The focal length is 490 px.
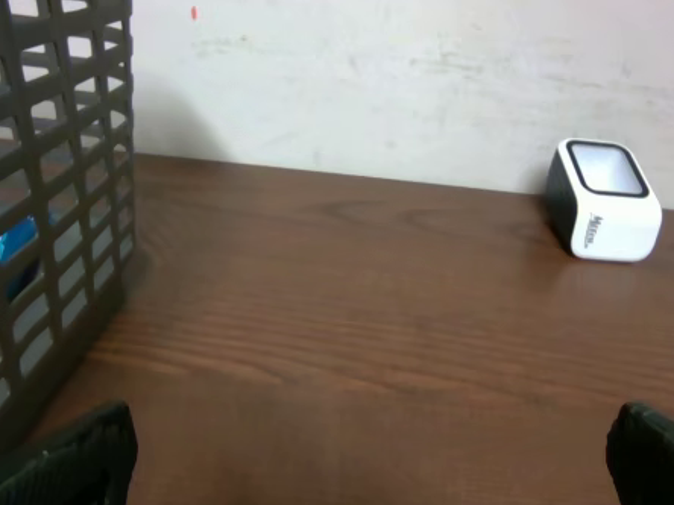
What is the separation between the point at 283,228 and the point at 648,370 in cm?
33.9

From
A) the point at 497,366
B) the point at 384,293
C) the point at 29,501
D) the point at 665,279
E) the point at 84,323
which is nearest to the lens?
the point at 29,501

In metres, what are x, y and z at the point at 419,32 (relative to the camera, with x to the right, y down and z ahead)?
(0.091, -0.239, 0.531)

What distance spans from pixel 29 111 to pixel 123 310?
0.624 ft

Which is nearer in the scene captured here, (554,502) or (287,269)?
(554,502)

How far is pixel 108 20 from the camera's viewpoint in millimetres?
271

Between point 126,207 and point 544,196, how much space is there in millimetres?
480

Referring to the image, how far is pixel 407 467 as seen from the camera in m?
0.275

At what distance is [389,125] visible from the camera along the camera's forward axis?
586 millimetres

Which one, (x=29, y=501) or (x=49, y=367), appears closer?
(x=29, y=501)

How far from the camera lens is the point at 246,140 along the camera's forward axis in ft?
2.016

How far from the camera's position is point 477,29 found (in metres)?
0.523

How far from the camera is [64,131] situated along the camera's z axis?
0.246 m

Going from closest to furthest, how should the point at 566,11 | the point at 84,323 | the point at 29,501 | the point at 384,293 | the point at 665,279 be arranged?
1. the point at 29,501
2. the point at 84,323
3. the point at 384,293
4. the point at 665,279
5. the point at 566,11

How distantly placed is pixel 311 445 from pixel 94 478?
210 mm

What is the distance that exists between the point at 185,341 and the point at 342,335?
0.363 feet

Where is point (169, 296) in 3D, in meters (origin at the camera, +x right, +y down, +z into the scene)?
(-0.130, 0.034, 0.393)

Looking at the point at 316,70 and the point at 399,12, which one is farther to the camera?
the point at 316,70

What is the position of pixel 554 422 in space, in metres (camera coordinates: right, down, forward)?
(0.140, 0.109, 0.306)

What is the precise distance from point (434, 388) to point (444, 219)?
0.250 metres

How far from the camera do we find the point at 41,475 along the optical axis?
7.6 cm

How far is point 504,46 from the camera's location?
53.0 cm

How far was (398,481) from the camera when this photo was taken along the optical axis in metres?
0.268
